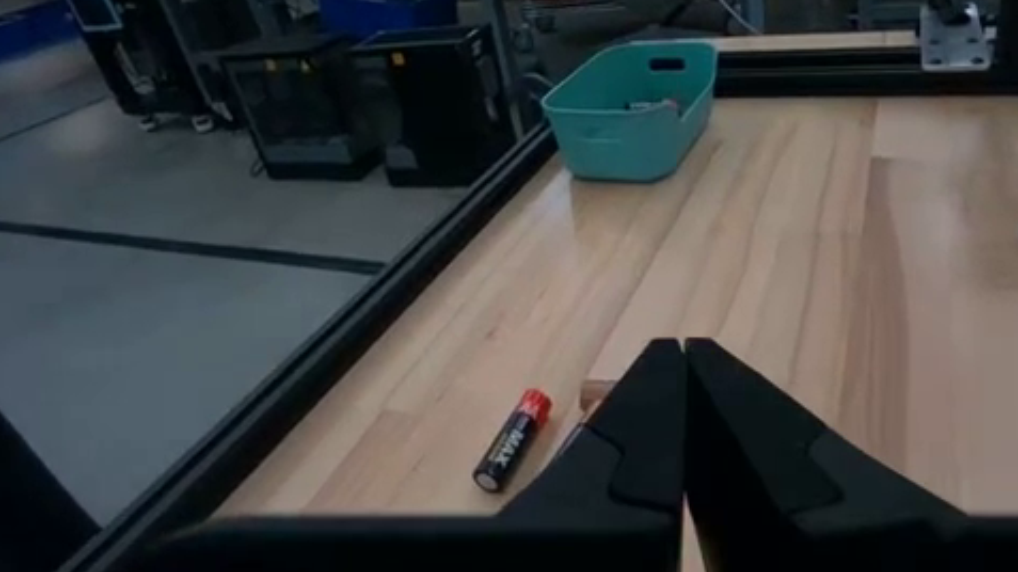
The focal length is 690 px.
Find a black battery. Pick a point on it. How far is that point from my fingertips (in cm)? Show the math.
Where the fingertips would meet: at (676, 370), depth ≈ 11.0 cm
Black battery: at (513, 440), depth ≈ 29.0 cm
Forward = object depth − fingertip depth = 29.0 − 11.0 = 18.0 cm
Right of the fingertips ≈ -5.2 cm
Down from the fingertips ≈ 6.1 cm
Total distance = √(forward² + right² + down²) = √(18.0² + (-5.2)² + 6.1²) = 19.7 cm
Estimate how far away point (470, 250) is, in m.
0.460
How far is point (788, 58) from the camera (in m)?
0.628
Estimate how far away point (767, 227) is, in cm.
42.8
